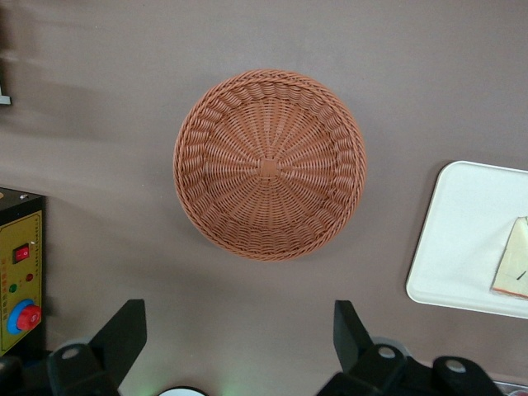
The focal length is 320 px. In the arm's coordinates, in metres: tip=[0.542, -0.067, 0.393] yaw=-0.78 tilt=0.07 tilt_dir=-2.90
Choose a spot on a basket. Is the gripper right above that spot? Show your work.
Basket: pixel (270, 165)
Going straight down, the gripper lands at: (266, 181)
Error right in the image ≈ 0.007 m
Error up in the image ≈ 0.027 m
Image right, in the arm's axes = (cos(yaw), sin(yaw)) = (cos(-0.78), sin(-0.78)) = (0.711, -0.703)
Image up, in the arm's axes = (-sin(yaw), cos(yaw)) = (0.703, 0.711)
Move = error right × image right + error up × image up = 0.007 × (0.711, -0.703) + 0.027 × (0.703, 0.711) = (0.024, 0.014) m
New position = tip + move = (0.542, -0.067) + (0.024, 0.014) = (0.566, -0.053) m
Length of the move = √(0.024² + 0.014²) = 0.028 m
Lined up (within 0.02 m)? 0.028 ≥ 0.02, so no
